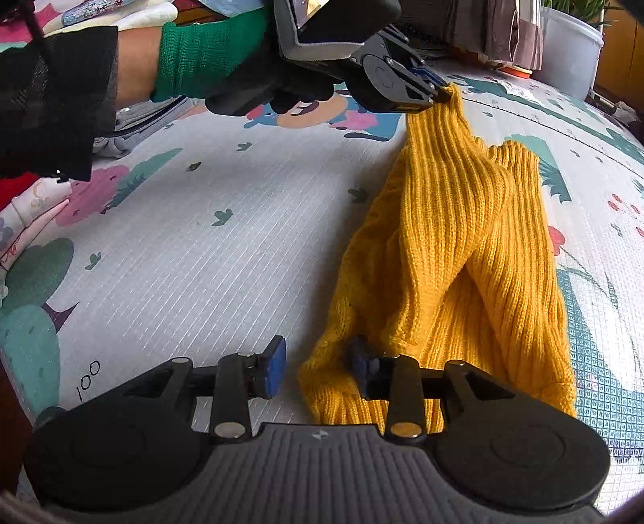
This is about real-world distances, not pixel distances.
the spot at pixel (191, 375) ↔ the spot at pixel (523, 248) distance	21.5 cm.
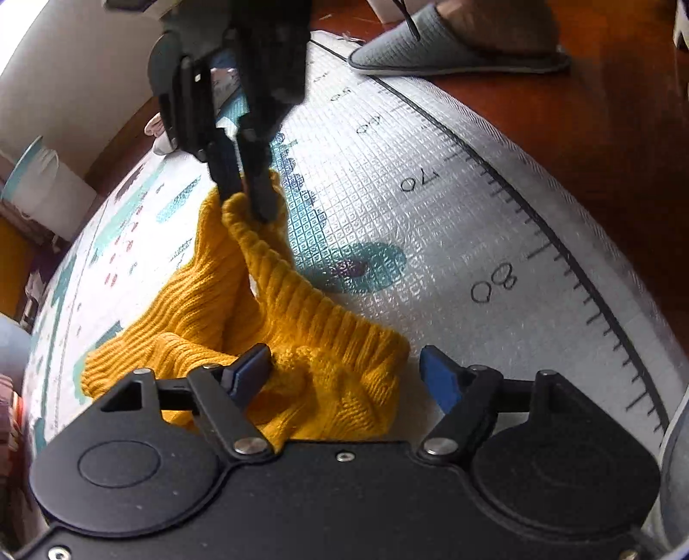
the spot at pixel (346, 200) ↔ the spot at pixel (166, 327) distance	14.6 cm.
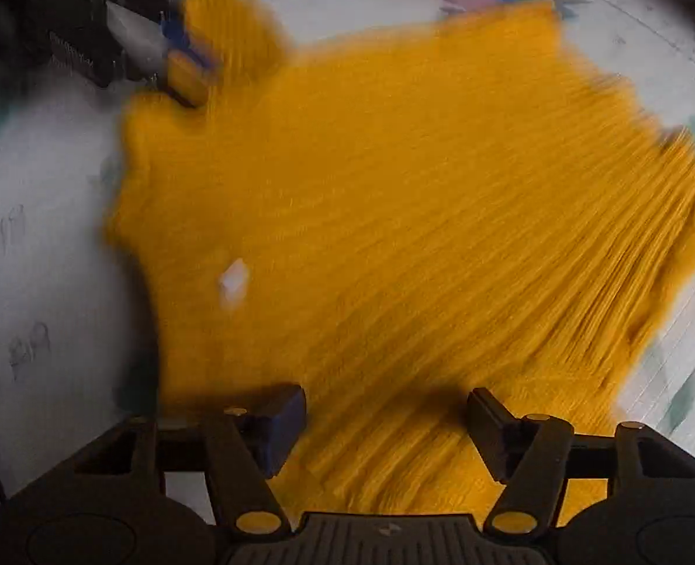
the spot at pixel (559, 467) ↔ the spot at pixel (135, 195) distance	23.6 cm.
